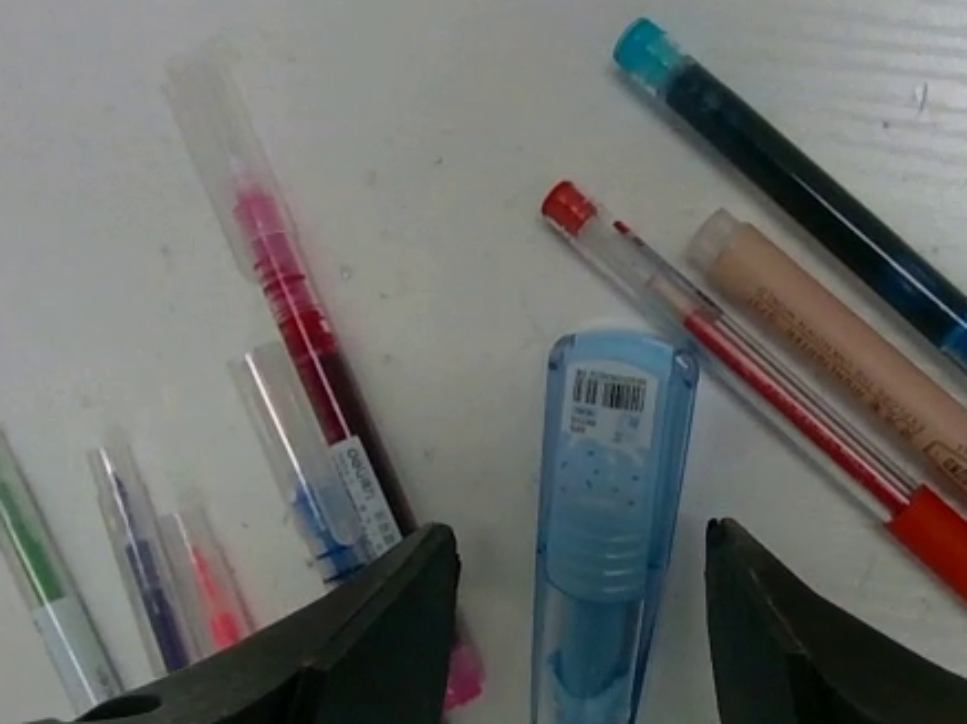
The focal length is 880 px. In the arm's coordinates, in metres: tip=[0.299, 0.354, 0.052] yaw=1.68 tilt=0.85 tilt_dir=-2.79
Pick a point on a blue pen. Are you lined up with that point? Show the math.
Blue pen: at (127, 508)
Going straight down, the gripper lands at: (592, 532)
Offset right in the picture: about -0.114 m
Offset up in the picture: about -0.002 m
Picture right, in the arm's axes = (cos(yaw), sin(yaw)) = (cos(1.68), sin(1.68)) = (-0.109, 0.994)
Picture up, in the arm's axes = (-sin(yaw), cos(yaw)) = (-0.994, -0.109)
Move = offset right * picture right + offset up * picture up = -0.114 * (-0.109, 0.994) + (-0.002) * (-0.994, -0.109) = (0.014, -0.113) m
Goal = tip + move = (0.299, 0.354) + (0.014, -0.113) = (0.313, 0.241) m
Distance to move = sqrt(0.014^2 + (-0.113)^2) = 0.114 m
Lined up (within 0.02 m)? 0.114 >= 0.02, so no
